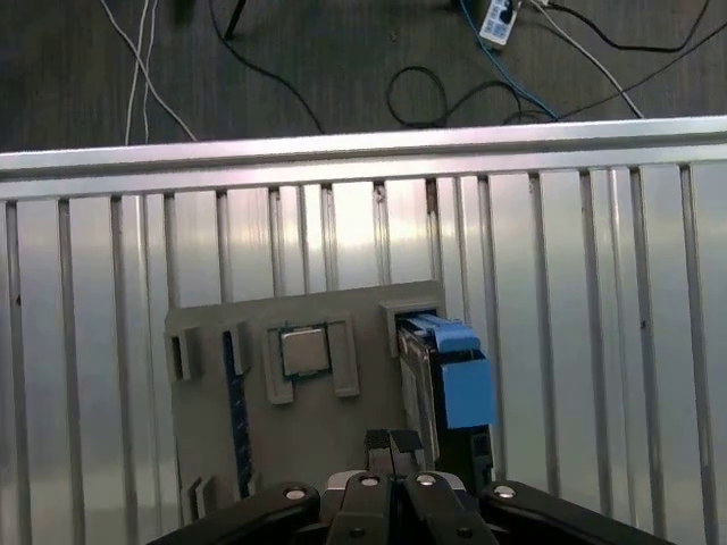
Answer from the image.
Say the depth of the tray at x=342, y=426. [inches] Roughly is fine. Answer: The z-distance from the camera to the tray at x=342, y=426 is 13in.
Now find how far the tray at x=342, y=426 is from the disk at x=437, y=376. [inches] Roughly is fine. Answer: The straight-line distance between the disk at x=437, y=376 and the tray at x=342, y=426 is 7in.
Is the breadth of the processor chip at x=303, y=351 smaller than 0.8in? Return a boolean. Answer: False
